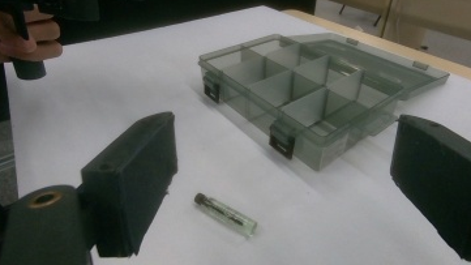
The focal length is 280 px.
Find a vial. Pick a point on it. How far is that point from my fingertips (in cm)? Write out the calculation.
Where the fingertips would meet: pixel (280, 124), depth: about 11.2 cm
Vial: pixel (217, 209), depth: about 20.9 cm
Ahead = object depth - fingertip depth = 20.9 - 11.2 = 9.7 cm
Right of the fingertips: about -3.9 cm
Down from the fingertips: about 6.8 cm
Total distance = sqrt(ahead^2 + right^2 + down^2) = sqrt(9.7^2 + (-3.9)^2 + 6.8^2) = 12.5 cm
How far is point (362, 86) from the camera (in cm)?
32.8
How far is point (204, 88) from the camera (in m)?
0.338
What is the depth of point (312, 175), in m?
0.245
